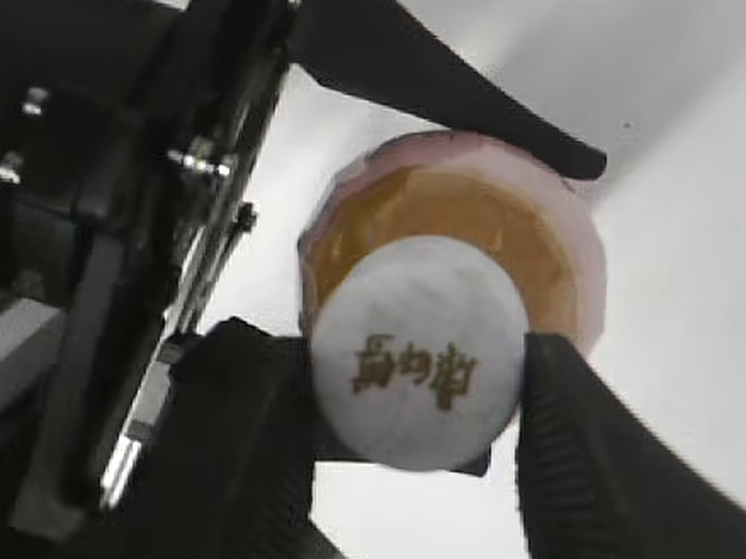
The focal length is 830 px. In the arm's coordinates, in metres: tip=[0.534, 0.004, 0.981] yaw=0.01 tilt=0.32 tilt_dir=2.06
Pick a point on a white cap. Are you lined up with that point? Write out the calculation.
White cap: pixel (417, 340)
Where the gripper would land: (418, 399)
Gap right in the image ≈ 0.001 m
Gap up in the image ≈ 0.011 m
Image right, in the arm's axes = (cos(yaw), sin(yaw)) = (cos(0.01), sin(0.01)) = (1.000, 0.010)
Image up, in the arm's axes = (-sin(yaw), cos(yaw)) = (-0.010, 1.000)
Move = gap right × image right + gap up × image up = 0.001 × (1.000, 0.010) + 0.011 × (-0.010, 1.000) = (0.001, 0.011) m
New position = tip + move = (0.534, 0.004) + (0.001, 0.011) = (0.535, 0.015) m
Length of the move = √(0.001² + 0.011²) = 0.011 m
Lined up (within 0.02 m)? 0.011 < 0.02, so yes
